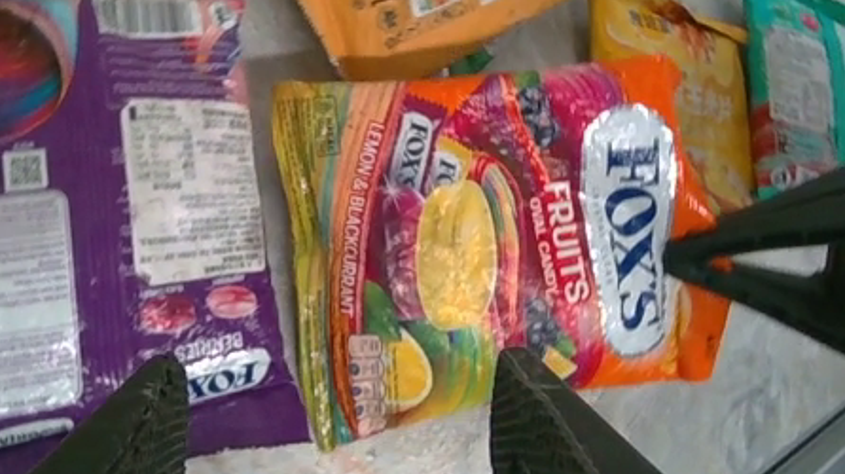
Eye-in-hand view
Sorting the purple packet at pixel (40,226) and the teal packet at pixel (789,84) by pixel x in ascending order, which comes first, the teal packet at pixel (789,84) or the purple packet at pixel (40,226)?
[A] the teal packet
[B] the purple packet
B
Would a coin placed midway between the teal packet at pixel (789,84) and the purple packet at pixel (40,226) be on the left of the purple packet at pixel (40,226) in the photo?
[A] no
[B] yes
A
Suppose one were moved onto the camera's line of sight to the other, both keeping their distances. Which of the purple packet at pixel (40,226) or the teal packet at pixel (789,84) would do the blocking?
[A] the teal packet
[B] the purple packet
B
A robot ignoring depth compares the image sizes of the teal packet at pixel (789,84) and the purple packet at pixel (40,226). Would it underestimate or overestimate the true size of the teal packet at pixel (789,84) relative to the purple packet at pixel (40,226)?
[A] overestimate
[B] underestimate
B
